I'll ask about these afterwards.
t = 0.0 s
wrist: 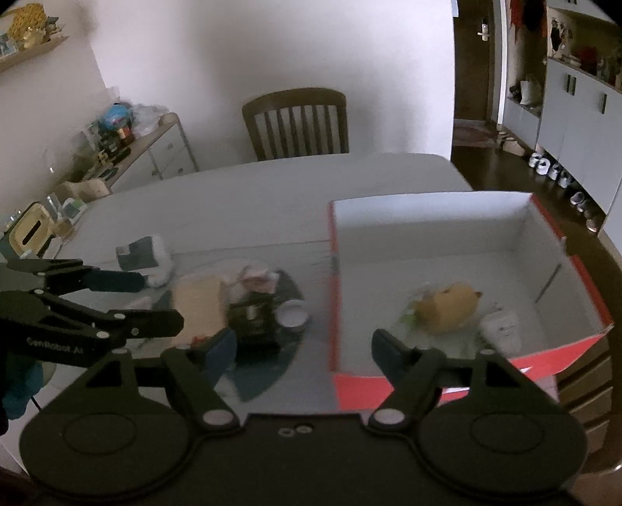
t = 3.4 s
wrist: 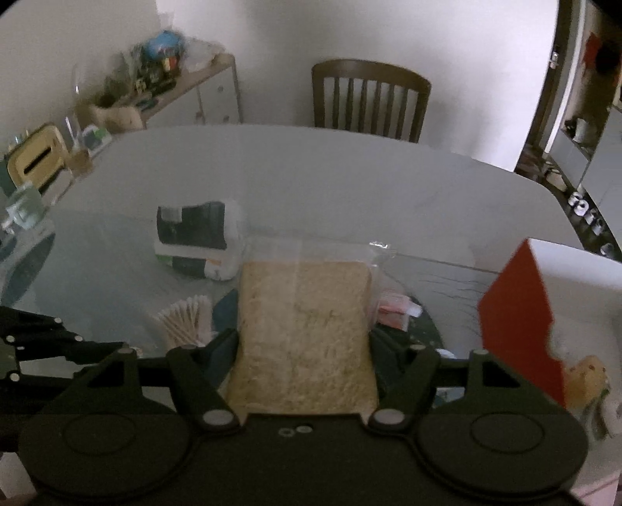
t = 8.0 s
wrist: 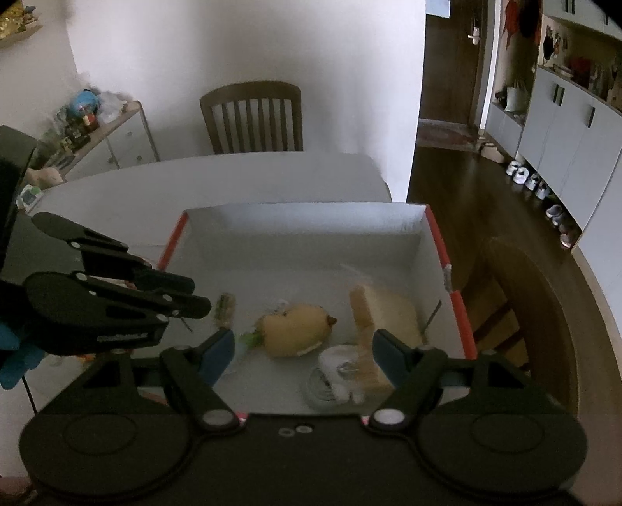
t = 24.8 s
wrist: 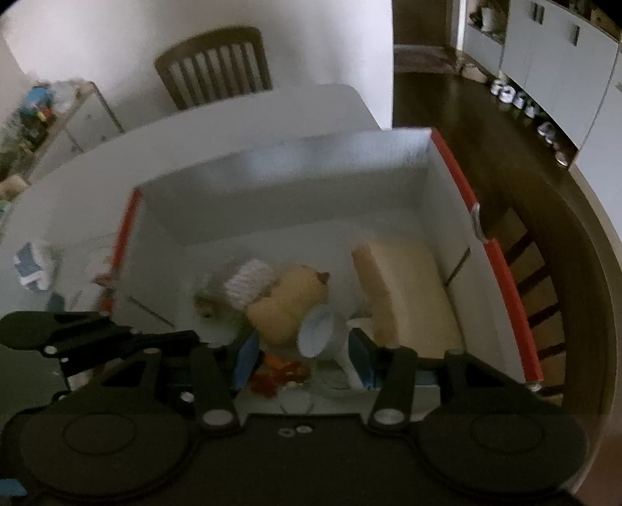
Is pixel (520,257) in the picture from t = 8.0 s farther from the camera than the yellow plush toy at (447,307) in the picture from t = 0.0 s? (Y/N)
Y
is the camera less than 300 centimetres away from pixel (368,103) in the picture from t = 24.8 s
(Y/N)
Y
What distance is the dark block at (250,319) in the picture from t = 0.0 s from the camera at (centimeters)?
32.9 centimetres
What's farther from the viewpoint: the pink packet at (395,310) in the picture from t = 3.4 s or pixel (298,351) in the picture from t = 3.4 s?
the pink packet at (395,310) in the picture from t = 3.4 s
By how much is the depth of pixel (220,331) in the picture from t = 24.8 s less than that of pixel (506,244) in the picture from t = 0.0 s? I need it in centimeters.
10.7 centimetres
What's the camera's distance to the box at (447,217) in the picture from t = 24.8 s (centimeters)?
22.2 centimetres
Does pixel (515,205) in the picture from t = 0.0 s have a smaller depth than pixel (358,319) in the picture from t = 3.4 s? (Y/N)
N
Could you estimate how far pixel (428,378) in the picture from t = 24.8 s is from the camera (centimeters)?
8.3 centimetres
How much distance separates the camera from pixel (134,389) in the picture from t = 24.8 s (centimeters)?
5.8 centimetres
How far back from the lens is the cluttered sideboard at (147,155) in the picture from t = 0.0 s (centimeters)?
97.9 centimetres
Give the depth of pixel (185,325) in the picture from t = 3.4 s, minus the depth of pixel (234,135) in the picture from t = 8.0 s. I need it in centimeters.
-98.0 centimetres
